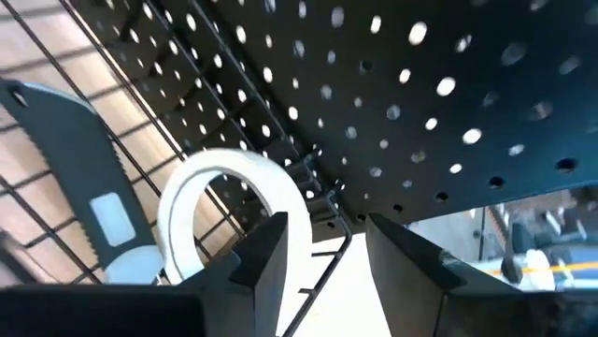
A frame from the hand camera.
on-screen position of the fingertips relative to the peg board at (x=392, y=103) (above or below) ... below
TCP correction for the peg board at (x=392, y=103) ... right by 35 millimetres, up by 34 millimetres
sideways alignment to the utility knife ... left by 130 millimetres
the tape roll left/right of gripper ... left
